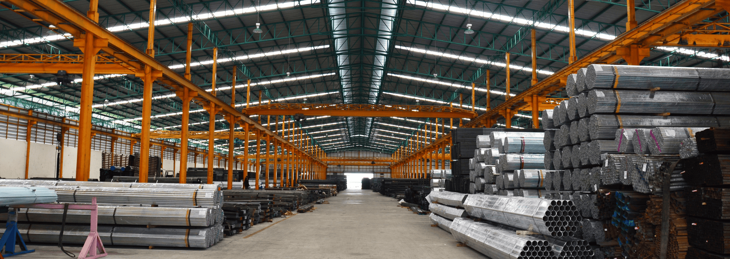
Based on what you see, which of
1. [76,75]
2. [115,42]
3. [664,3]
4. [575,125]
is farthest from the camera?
[76,75]

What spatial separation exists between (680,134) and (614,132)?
1.02 m

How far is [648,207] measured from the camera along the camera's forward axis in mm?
5004

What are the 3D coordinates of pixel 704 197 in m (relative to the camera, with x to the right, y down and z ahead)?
(3.45, 0.69, 4.46)

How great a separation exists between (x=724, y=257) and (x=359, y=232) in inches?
304

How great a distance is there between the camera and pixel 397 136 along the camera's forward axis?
55625mm

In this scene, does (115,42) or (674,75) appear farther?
(115,42)

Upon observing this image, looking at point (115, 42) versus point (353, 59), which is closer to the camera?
point (115, 42)

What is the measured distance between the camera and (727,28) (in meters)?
10.1

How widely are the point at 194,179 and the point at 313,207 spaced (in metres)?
5.14

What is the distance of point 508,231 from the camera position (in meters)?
6.79

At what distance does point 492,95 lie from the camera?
3084cm

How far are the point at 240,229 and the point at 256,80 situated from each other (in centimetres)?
1893

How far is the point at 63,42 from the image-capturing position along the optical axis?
19.0 meters

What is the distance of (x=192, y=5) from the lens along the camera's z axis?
704 inches

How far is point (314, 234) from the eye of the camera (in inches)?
413

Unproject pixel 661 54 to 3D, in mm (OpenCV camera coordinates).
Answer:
(13232, -3331, 19609)

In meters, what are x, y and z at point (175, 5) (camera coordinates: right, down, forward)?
(-7.30, -4.78, 16.94)

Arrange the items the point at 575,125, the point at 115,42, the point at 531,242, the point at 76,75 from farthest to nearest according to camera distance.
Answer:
1. the point at 76,75
2. the point at 115,42
3. the point at 575,125
4. the point at 531,242

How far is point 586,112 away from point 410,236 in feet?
16.2

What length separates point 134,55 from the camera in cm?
1113

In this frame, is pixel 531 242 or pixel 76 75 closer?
pixel 531 242

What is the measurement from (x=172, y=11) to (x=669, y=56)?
2179cm
